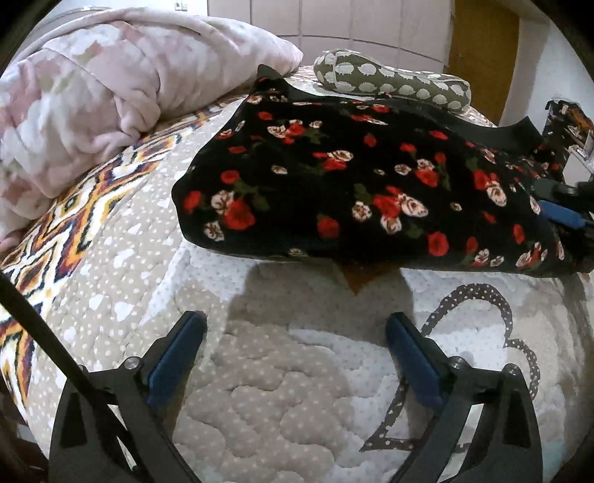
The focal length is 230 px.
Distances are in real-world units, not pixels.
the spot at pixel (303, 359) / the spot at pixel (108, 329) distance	11 centimetres
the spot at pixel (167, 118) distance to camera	34 centimetres
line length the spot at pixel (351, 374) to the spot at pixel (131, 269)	14 centimetres
